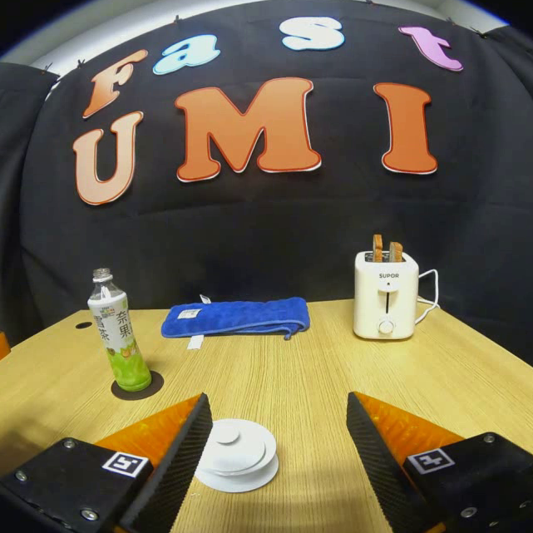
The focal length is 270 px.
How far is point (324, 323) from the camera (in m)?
0.62
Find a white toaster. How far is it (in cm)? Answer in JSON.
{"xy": [386, 295], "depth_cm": 47.8}
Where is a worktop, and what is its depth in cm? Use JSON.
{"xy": [306, 375], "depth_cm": 40.9}
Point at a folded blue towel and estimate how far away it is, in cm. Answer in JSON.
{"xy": [239, 317], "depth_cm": 61.2}
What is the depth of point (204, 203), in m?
0.68
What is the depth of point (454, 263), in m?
0.70
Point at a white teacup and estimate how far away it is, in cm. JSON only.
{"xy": [236, 457], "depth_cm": 17.7}
